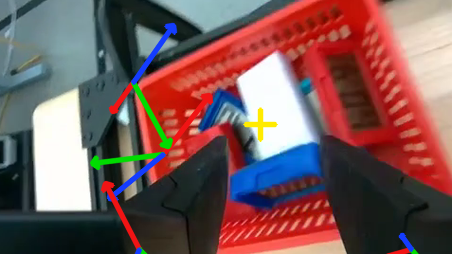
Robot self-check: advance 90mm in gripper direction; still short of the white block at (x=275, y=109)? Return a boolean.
false
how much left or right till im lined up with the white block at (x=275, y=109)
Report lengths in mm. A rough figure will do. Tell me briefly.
7mm right.
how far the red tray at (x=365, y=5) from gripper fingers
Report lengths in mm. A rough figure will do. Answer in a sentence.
The fingertips are 78mm from the red tray at (x=365, y=5).
